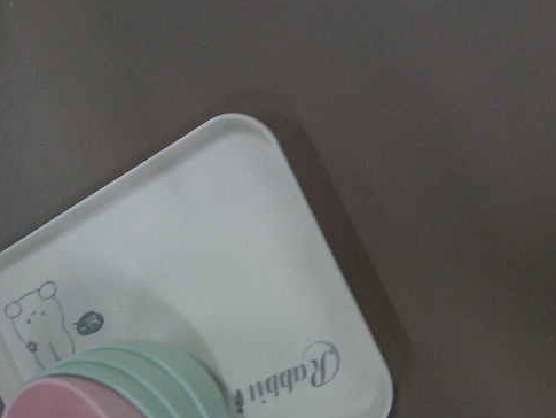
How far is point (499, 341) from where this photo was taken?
299 millimetres

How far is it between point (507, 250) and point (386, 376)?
10.3 centimetres

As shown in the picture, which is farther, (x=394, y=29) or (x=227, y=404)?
(x=227, y=404)

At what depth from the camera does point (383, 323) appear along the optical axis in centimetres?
32.3

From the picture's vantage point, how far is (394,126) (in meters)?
0.305

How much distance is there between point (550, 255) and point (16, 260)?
377mm

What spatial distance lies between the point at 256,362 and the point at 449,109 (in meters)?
0.203

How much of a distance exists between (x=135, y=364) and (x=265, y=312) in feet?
0.280

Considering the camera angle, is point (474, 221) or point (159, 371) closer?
point (474, 221)

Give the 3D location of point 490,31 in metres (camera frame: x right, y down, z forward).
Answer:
(0.115, -0.096, 0.280)

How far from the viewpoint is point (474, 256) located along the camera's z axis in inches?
11.74

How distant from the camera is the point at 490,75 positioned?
0.929ft

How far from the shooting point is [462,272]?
30.2 centimetres

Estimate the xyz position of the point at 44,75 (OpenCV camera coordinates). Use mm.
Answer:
(-168, -96, 391)

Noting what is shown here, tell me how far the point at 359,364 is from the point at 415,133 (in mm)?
146

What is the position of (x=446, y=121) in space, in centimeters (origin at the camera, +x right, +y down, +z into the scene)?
(9.5, -5.0, 29.4)

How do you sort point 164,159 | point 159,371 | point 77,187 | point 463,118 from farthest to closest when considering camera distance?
point 77,187 > point 164,159 > point 159,371 > point 463,118

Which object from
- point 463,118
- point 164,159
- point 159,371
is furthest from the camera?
point 164,159

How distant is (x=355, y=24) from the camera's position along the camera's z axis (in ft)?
1.005

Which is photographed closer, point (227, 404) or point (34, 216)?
point (227, 404)

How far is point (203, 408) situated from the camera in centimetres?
31.4

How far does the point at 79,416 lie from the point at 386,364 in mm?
194

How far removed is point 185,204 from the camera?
0.362 m
